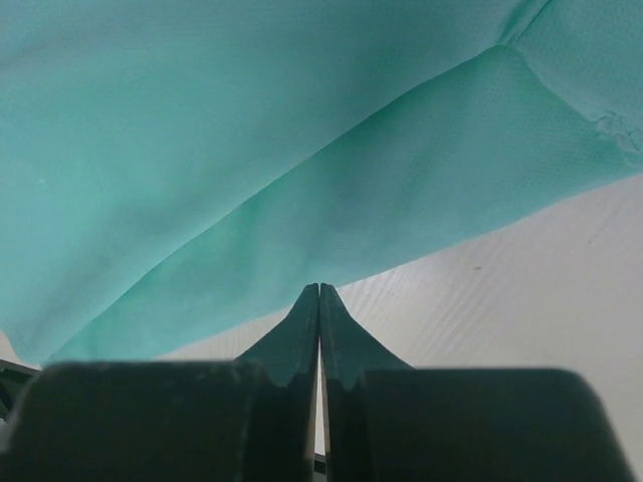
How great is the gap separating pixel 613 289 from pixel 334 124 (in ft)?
0.50

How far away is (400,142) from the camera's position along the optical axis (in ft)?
0.49

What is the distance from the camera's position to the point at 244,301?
22.9cm

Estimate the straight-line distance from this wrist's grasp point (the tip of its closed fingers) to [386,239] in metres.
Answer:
0.05

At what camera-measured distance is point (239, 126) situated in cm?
15.8

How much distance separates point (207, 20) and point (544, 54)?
11.1 centimetres

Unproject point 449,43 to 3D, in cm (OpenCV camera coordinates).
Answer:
(4.0, -6.4, 12.3)

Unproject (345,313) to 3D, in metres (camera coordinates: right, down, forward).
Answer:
(0.006, 0.019, 0.111)

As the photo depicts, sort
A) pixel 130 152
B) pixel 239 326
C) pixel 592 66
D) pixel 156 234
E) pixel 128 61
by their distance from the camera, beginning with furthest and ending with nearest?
pixel 239 326 > pixel 156 234 > pixel 130 152 > pixel 128 61 > pixel 592 66

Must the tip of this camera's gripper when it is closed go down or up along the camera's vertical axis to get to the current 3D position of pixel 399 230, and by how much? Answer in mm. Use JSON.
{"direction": "up", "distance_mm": 25}

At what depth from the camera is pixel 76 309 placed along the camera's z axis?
0.851 feet

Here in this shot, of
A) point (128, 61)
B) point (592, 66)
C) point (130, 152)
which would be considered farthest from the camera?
point (130, 152)

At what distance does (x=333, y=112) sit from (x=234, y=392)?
0.13 m

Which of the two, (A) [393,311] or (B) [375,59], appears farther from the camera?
(A) [393,311]

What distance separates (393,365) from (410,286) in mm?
133

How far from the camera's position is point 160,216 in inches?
8.07

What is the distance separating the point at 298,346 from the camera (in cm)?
8.6

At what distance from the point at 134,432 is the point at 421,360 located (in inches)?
9.15

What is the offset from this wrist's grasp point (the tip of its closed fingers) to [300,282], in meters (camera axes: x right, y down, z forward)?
(-0.010, 0.001, 0.055)

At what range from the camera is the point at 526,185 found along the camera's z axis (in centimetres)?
15.4

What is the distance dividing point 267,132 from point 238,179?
1.12 inches

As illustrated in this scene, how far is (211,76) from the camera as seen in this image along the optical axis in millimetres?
148

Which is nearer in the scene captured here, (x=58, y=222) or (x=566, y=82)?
(x=566, y=82)

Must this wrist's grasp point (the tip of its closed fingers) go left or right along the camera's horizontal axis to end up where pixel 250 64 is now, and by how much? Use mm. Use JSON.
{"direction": "left", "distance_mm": 25}

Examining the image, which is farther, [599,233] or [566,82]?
[599,233]

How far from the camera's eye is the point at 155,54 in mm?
148

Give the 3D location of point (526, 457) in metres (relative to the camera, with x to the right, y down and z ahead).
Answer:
(0.015, 0.016, 0.029)
